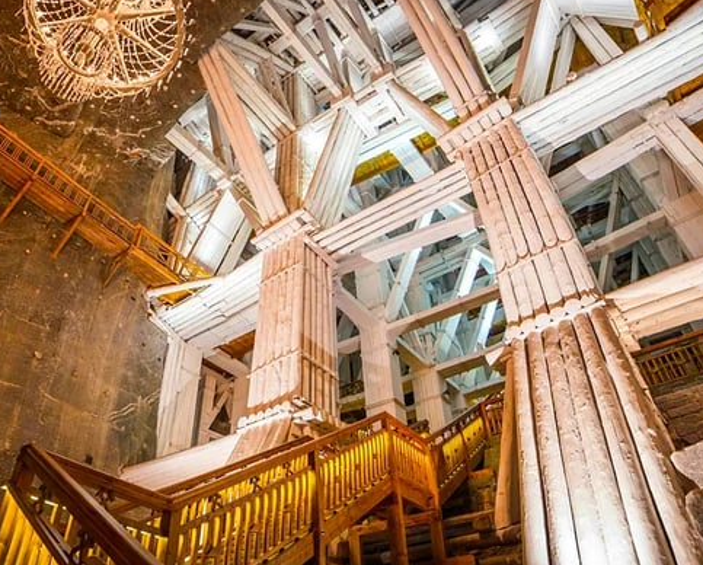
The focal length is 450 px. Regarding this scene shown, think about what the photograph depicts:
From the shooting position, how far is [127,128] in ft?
33.0

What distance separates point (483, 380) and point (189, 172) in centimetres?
1117

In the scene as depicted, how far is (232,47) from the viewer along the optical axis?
38.2 feet

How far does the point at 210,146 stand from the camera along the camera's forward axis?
42.2 feet

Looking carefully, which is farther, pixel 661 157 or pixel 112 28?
pixel 661 157

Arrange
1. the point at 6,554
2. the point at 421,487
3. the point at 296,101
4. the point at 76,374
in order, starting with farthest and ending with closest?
the point at 296,101 → the point at 76,374 → the point at 421,487 → the point at 6,554

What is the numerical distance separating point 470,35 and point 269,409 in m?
8.33

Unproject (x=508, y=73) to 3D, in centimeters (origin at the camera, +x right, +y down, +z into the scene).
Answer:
(386, -508, 1054)

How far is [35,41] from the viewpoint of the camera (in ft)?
18.7

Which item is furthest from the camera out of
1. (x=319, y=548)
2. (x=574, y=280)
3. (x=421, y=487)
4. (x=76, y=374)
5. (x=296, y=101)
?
(x=296, y=101)

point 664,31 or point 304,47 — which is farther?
point 304,47

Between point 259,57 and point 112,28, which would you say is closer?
point 112,28

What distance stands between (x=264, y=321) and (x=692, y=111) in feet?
26.1

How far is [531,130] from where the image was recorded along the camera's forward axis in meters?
6.37

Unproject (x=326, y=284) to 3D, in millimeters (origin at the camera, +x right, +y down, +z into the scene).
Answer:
(-385, 33, 7963)

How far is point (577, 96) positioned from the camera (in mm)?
6040

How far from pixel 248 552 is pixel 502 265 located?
3766mm

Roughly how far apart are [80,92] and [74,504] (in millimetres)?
5397

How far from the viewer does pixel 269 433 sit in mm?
5996

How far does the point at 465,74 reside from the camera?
6945 mm

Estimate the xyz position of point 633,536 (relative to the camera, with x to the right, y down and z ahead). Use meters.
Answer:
(1.93, 1.72, 2.90)

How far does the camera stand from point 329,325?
7.46 metres

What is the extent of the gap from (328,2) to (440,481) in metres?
9.29
